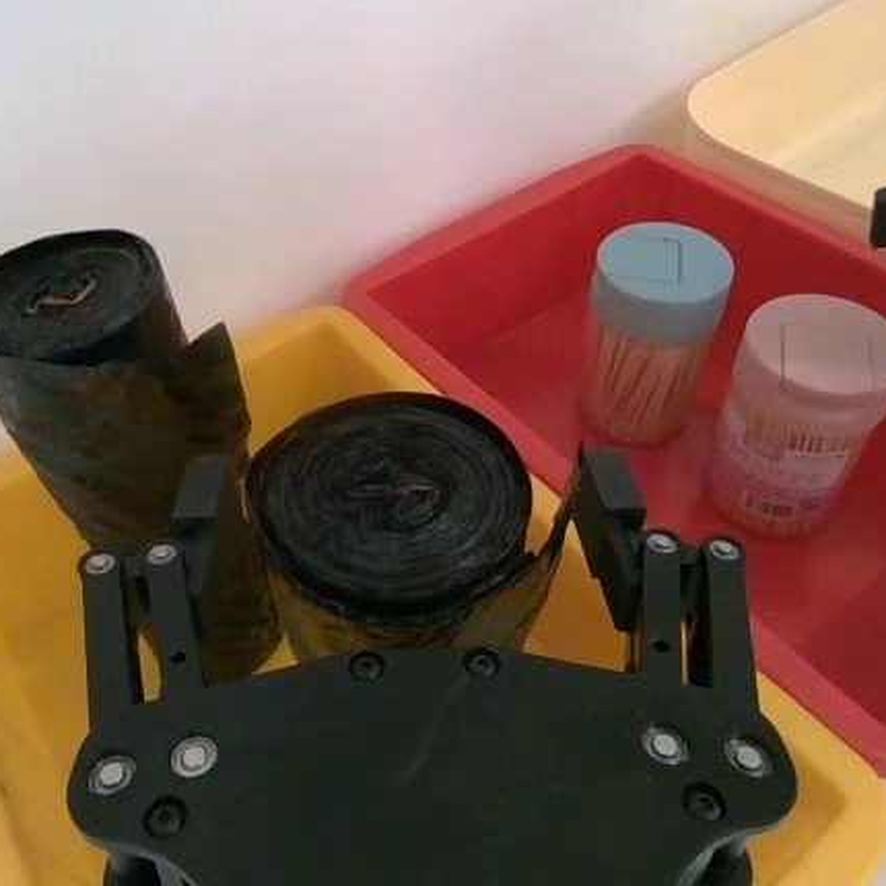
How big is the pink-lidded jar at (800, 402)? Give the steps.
Real size ≈ 8.9 cm
Opposite edges: (744, 524), (848, 302)
Size in the image = √((848 − 744)² + (524 − 302)²) = 245 px
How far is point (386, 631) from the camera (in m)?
0.12
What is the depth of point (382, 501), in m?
0.13
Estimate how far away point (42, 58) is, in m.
0.22
